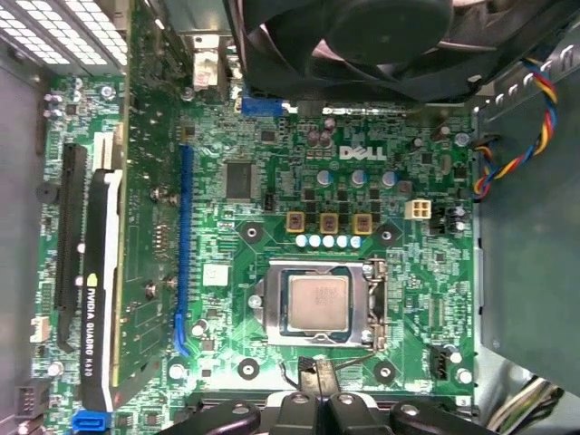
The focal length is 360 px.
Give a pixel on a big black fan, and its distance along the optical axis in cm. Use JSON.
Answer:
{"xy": [362, 35], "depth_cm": 10.7}

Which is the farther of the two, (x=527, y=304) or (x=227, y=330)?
(x=227, y=330)

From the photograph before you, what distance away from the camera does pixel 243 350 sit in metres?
0.197

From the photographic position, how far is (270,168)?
0.668 feet

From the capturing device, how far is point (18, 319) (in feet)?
0.634

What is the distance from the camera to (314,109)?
199 millimetres

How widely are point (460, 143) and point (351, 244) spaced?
0.280 ft

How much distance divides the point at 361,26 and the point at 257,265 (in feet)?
0.433

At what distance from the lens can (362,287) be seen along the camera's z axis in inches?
7.74

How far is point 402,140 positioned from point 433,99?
0.055 m

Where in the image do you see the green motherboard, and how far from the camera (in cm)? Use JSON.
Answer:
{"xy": [227, 271], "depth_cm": 20.0}

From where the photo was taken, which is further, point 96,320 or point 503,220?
point 503,220

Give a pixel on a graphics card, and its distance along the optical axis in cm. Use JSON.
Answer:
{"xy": [95, 291], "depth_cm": 12.9}

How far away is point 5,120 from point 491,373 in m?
0.301

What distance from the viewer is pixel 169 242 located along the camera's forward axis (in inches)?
6.87

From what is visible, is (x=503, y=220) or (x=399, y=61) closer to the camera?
(x=399, y=61)

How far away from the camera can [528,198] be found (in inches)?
6.66

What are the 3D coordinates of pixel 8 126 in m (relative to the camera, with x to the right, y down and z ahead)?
(-0.147, -0.050, 0.185)

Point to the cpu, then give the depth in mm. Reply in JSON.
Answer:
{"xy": [317, 302], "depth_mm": 194}

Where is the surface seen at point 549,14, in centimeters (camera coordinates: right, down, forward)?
(7.4, -5.9, 10.2)

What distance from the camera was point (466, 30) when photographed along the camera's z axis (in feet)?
0.437
